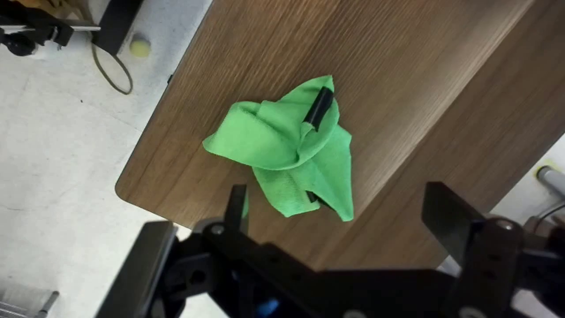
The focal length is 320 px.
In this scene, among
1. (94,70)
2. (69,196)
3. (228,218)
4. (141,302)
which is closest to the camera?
(141,302)

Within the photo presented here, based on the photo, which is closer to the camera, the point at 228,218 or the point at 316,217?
the point at 228,218

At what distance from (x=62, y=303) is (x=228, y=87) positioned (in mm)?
1456

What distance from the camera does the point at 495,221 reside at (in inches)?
4.68

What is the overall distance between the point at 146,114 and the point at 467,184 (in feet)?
3.15

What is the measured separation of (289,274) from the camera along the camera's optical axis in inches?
3.33

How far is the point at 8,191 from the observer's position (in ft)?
3.66

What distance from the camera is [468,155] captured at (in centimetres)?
41.1

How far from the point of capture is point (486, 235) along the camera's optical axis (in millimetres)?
109

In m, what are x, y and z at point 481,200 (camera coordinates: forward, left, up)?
(0.441, -0.269, -0.055)

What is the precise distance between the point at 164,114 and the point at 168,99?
0.02m

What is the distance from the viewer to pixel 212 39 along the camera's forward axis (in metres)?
0.34

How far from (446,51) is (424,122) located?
0.268 feet

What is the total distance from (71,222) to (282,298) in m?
1.37

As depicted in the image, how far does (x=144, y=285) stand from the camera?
0.09m

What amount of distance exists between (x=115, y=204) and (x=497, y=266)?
4.241 ft

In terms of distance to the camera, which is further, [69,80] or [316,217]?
[69,80]

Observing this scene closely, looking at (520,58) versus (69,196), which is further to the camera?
(69,196)

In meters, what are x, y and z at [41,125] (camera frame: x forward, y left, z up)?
(1.041, 0.779, 0.112)

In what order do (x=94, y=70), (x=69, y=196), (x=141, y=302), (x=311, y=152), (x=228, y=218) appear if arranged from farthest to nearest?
1. (x=69, y=196)
2. (x=94, y=70)
3. (x=311, y=152)
4. (x=228, y=218)
5. (x=141, y=302)

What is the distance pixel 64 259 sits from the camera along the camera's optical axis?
1.25 metres

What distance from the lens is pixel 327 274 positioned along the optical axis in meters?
0.08

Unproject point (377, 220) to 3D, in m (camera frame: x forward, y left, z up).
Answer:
(0.439, -0.127, -0.082)
